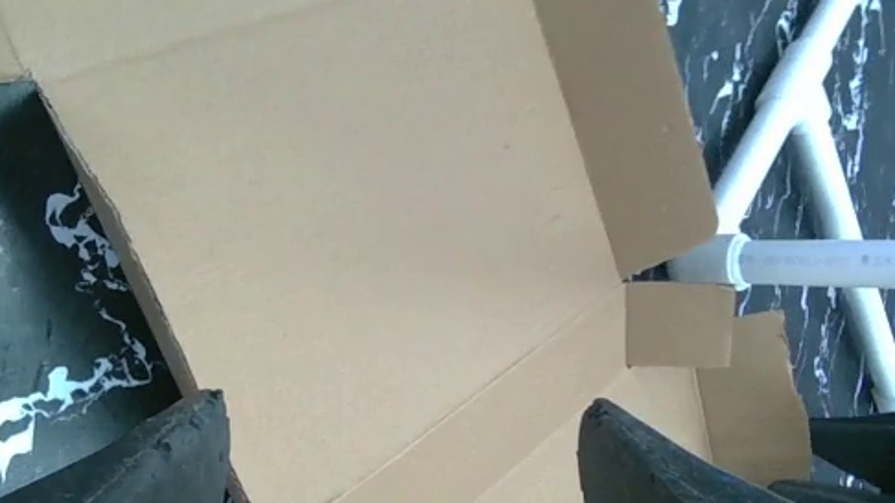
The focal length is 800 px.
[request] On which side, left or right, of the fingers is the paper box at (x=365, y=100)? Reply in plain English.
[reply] The answer is left.
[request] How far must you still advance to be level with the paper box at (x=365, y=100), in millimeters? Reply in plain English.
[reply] 204 millimeters.
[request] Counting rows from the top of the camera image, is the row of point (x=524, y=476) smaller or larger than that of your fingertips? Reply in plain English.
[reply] The row number is larger for point (x=524, y=476).
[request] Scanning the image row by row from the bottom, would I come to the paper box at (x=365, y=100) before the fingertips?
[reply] No.
